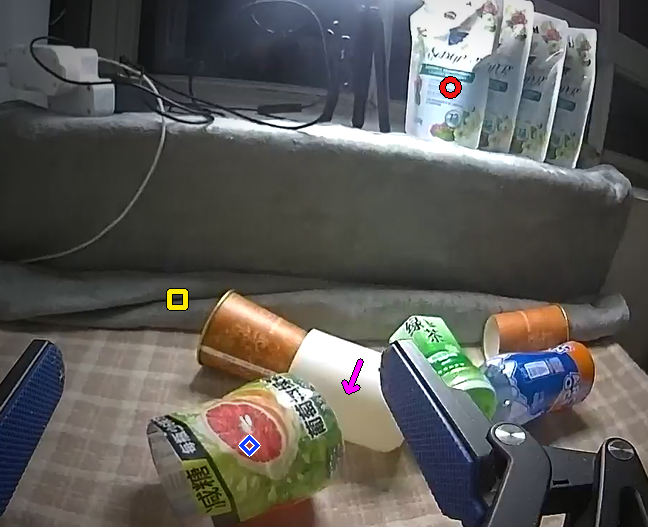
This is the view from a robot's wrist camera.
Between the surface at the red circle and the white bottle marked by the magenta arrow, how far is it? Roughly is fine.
0.41 metres
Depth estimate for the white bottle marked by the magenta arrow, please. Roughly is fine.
0.30 metres
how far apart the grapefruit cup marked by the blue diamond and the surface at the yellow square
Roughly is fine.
0.23 metres
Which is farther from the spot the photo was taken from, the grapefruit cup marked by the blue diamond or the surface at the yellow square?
the surface at the yellow square
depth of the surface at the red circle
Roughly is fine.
0.52 metres
